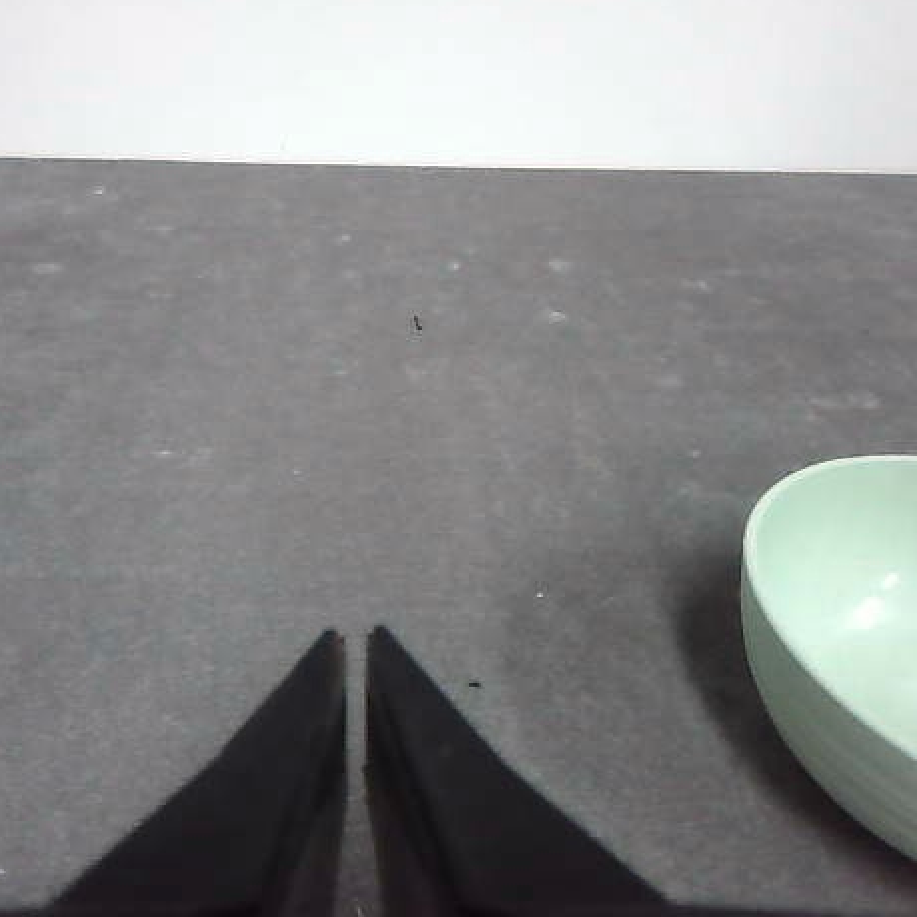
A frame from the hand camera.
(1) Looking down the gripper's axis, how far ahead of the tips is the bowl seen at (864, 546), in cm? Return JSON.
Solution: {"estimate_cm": 14.5}
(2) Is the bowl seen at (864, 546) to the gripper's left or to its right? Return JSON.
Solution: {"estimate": "right"}
